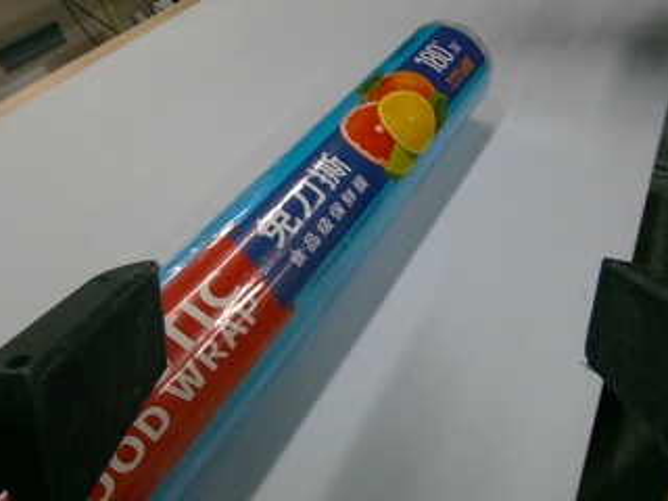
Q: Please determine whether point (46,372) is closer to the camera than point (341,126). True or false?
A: true
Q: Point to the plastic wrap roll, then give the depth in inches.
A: (320,197), 6.9 inches
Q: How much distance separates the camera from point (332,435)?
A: 6.5 inches from the camera.
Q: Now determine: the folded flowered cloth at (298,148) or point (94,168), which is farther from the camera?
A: I don't see the folded flowered cloth anywhere in the frame.
